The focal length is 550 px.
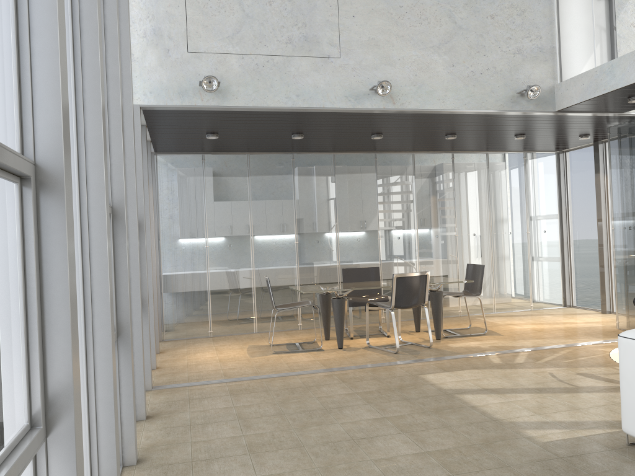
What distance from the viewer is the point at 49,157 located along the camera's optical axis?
163cm

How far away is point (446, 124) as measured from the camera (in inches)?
265

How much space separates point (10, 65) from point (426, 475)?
2801 mm

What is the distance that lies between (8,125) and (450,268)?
26.4ft

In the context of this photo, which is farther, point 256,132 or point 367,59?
point 256,132

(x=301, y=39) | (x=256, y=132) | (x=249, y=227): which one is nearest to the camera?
(x=301, y=39)

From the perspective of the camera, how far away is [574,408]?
4.13 metres

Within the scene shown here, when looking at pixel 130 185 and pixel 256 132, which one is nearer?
pixel 130 185

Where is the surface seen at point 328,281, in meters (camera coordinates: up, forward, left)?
(-0.67, 8.47, -0.18)

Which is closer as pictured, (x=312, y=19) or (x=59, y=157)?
(x=59, y=157)

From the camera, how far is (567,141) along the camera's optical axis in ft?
27.6

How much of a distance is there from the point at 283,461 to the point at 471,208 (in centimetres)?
659

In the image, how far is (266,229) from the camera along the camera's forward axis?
825 centimetres

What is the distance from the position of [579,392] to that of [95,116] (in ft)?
13.7

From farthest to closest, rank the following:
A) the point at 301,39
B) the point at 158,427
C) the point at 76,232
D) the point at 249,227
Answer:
the point at 249,227
the point at 301,39
the point at 158,427
the point at 76,232

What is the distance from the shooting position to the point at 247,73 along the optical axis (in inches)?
214

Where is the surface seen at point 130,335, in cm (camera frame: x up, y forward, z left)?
(-61, 341, 116)

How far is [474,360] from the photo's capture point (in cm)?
583

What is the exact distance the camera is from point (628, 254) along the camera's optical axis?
6995 millimetres

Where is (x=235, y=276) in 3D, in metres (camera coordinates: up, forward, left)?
(-0.56, 8.12, 1.21)

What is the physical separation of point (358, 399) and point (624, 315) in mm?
4429

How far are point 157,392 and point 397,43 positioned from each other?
168 inches

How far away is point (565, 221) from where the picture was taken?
9471 millimetres
